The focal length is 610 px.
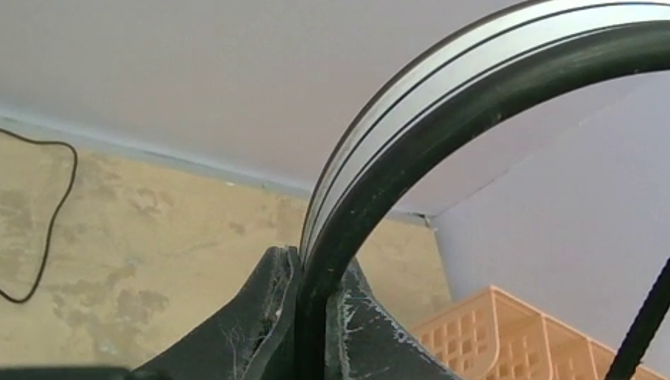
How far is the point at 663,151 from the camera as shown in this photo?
0.83 m

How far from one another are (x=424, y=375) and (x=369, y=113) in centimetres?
6.0

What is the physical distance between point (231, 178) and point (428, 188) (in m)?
0.36

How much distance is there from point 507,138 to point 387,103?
879 millimetres

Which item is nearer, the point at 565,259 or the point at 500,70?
the point at 500,70

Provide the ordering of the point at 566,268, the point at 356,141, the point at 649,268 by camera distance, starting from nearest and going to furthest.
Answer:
the point at 356,141
the point at 649,268
the point at 566,268

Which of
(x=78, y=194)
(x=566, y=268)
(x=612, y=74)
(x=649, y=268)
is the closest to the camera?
(x=612, y=74)

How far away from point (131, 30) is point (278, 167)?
31.8cm

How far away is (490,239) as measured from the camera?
1038 mm

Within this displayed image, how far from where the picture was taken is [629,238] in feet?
2.79

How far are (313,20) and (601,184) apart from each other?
514mm

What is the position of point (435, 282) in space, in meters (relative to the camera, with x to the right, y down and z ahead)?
(0.170, 0.154, 1.035)

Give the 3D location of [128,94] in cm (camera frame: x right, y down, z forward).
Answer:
(-24.1, -11.2, 71.3)

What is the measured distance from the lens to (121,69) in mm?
677

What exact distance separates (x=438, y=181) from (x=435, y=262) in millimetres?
142

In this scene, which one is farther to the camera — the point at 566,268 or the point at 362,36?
the point at 566,268

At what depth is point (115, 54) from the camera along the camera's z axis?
656mm

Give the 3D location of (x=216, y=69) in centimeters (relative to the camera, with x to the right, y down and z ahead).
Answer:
(-13.6, -14.0, 70.1)

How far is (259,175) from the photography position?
89.4cm

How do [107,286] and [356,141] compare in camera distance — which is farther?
[107,286]

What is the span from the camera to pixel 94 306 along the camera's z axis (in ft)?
2.16

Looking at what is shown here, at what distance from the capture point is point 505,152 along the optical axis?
0.99 m

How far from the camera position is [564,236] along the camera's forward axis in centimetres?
93.0
